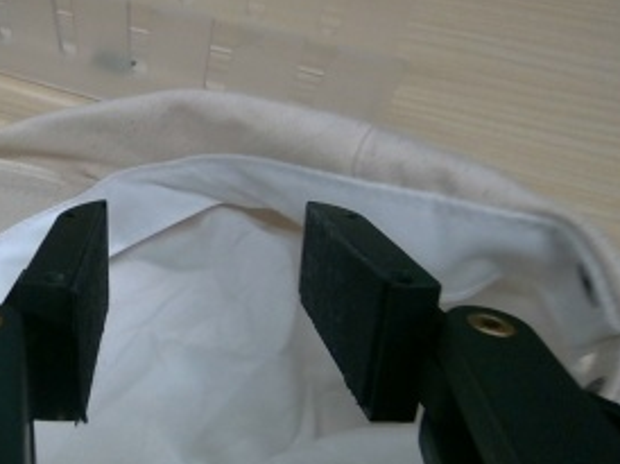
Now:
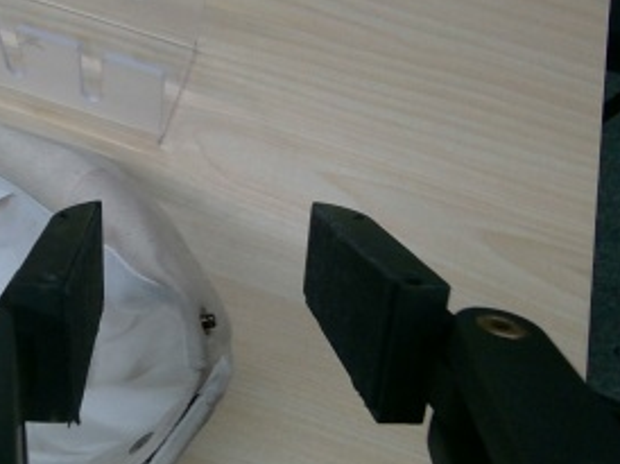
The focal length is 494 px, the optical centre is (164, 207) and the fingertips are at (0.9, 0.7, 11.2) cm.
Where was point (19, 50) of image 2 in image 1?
[229, 59]
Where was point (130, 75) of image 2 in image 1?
[352, 80]
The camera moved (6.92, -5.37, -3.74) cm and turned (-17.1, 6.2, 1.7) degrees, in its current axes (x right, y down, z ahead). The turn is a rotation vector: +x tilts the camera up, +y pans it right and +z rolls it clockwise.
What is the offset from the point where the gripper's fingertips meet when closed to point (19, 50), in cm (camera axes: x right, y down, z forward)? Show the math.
Same point in image 1: (229, 59)
Lens distortion: small
Corrected for the turn = (229, 59) rotated by (17.1, -6.2, -1.7) degrees = (173, -123)
Parallax in y = -123 - 50 = -173 px
Pixels from centre = -123 - 207 = -330 px
Depth = (focal length · move down - pixels from centre · move ahead) / parallax = (494 · (-5.37) - (-330) · (-3.74)) / (-173) = (-2652.78 - 1234.2) / (-173) = -3886.98 / (-173) = 22.5 cm
Right of the camera = (x - centre x) · depth / focal length = (19 - 164) · 22.5 / 494 = -6.6 cm
Down from the camera = (y - centre y) · depth / focal length = (50 - 207) · 22.5 / 494 = -7.2 cm
Offset = (right, down, depth) - fingertips = (-6.6, -7.2, 22.5) - (0.9, 0.7, 11.2) = (-7.5, -7.9, 11.3) cm
Between the fingers? no
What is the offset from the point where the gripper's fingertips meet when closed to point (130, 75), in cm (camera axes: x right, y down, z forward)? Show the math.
Same point in image 1: (352, 80)
Lens distortion: small
Corrected for the turn = (352, 80) rotated by (17.1, -6.2, -1.7) degrees = (307, -93)
Parallax in x = 307 - 130 = 177 px
Pixels from centre = 307 - 164 = 143 px
Depth = (focal length · move right - pixels from centre · move ahead) / parallax = (494 · 6.92 - 143 · (-3.74)) / 177 = (3418.48 - (-534.82)) / 177 = 3953.3 / 177 = 22.3 cm
Right of the camera = (x - centre x) · depth / focal length = (130 - 164) · 22.3 / 494 = -1.5 cm
Down from the camera = (y - centre y) · depth / focal length = (75 - 207) · 22.3 / 494 = -6.0 cm
Offset = (right, down, depth) - fingertips = (-1.5, -6.0, 22.3) - (0.9, 0.7, 11.2) = (-2.4, -6.7, 11.1) cm
Between the fingers? no
